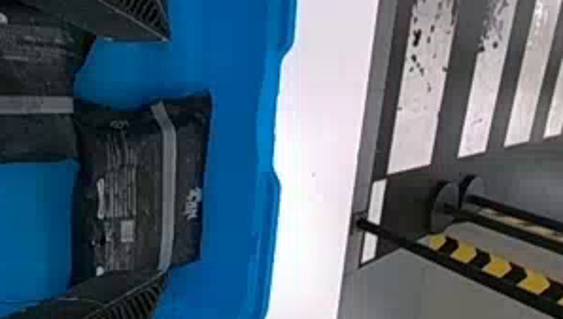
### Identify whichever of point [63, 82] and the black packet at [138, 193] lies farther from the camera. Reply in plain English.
The black packet at [138, 193].

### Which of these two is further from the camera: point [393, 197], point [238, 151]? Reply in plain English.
Point [393, 197] is the farther one.

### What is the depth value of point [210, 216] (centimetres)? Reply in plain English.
Roughly 29.9 cm from the viewpoint.

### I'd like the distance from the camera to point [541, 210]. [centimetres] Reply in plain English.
It's 398.9 cm away.

